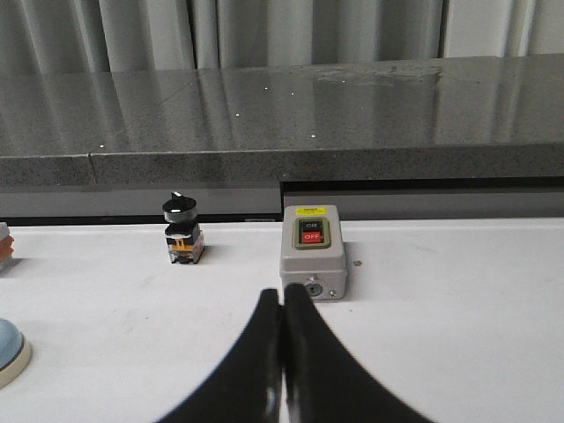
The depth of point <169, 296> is 416 millimetres.
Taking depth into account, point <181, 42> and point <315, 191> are 697 millimetres apart.
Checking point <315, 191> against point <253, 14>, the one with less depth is point <315, 191>.
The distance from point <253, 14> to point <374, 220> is 744 millimetres.
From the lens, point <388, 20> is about 1044 millimetres away.
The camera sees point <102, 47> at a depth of 1100 millimetres.
